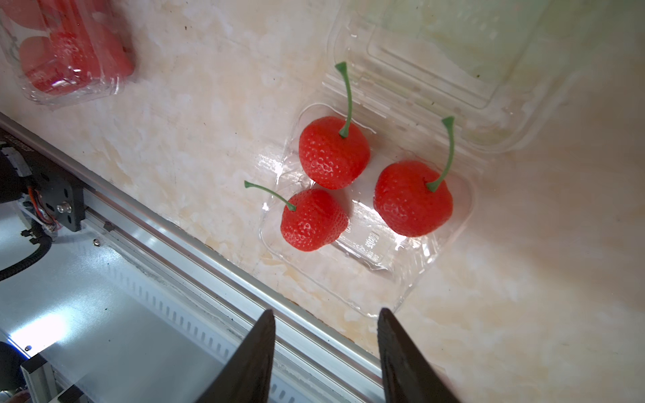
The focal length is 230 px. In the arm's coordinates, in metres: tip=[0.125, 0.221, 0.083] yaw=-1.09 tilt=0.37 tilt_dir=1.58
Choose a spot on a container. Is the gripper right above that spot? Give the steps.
Container: pixel (482, 62)
Where the gripper would land: (356, 242)
Error right in the picture ≈ 0.058 m
Error up in the picture ≈ 0.104 m
Picture right, in the arm's axes = (cos(yaw), sin(yaw)) = (cos(-1.09), sin(-1.09)) = (0.462, -0.887)
Picture up, in the arm's axes = (-sin(yaw), cos(yaw)) = (0.887, 0.462)
Move = error right · picture right + error up · picture up = 0.058 · (0.462, -0.887) + 0.104 · (0.887, 0.462) = (0.119, -0.003) m
New position = tip + move = (0.125, 0.221) + (0.119, -0.003) = (0.244, 0.218) m
Distance to move = √(0.119² + (-0.003)²) = 0.119 m
Lined up (within 0.02 m)? 0.119 ≥ 0.02, so no
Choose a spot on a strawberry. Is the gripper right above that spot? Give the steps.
Strawberry: pixel (332, 146)
Where the gripper would land: (356, 242)
Error right in the picture ≈ -0.010 m
Error up in the picture ≈ 0.066 m
Picture right, in the arm's axes = (cos(yaw), sin(yaw)) = (cos(-1.09), sin(-1.09)) = (0.462, -0.887)
Picture up, in the arm's axes = (-sin(yaw), cos(yaw)) = (0.887, 0.462)
Move = error right · picture right + error up · picture up = -0.010 · (0.462, -0.887) + 0.066 · (0.887, 0.462) = (0.054, 0.039) m
New position = tip + move = (0.125, 0.221) + (0.054, 0.039) = (0.179, 0.260) m
Distance to move = √(0.054² + 0.039²) = 0.067 m
Lined up (within 0.02 m)? 0.067 ≥ 0.02, so no
